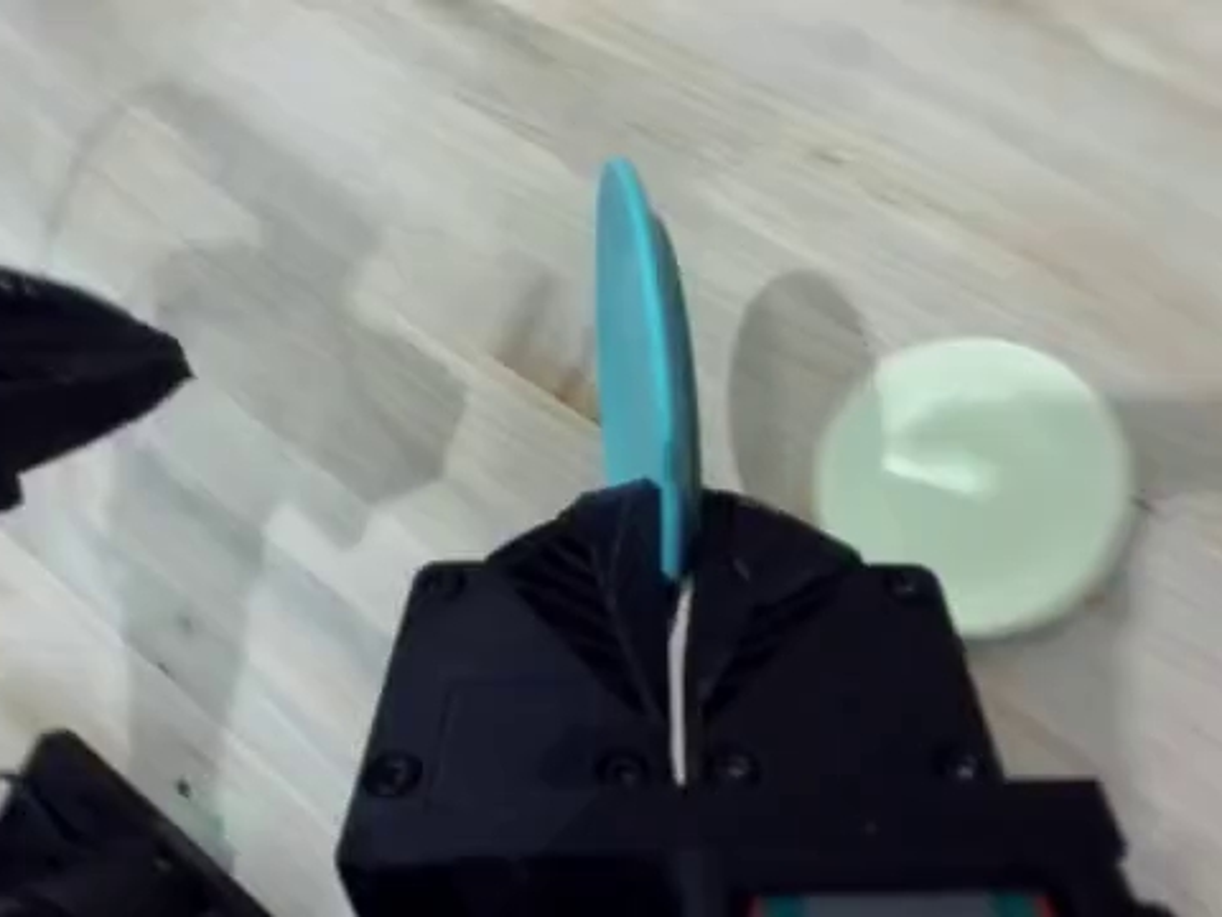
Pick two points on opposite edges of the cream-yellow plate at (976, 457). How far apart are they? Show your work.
Real size ≈ 11.4 cm
Opposite edges: (864, 384), (1108, 573)
Size in the image = √((1108 − 864)² + (573 − 384)²) = 309 px
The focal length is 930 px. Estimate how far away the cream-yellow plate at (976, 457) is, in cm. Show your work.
Depth = focal length × real size ÷ size in the image = 930 × 11.4 ÷ 309 = 34.3 cm
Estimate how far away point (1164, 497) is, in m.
0.35
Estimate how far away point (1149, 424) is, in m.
0.35
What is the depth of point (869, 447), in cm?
37.1
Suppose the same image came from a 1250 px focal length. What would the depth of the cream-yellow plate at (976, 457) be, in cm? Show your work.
Depth = focal length × real size ÷ size in the image = 1250 × 11.4 ÷ 309 = 46.1 cm
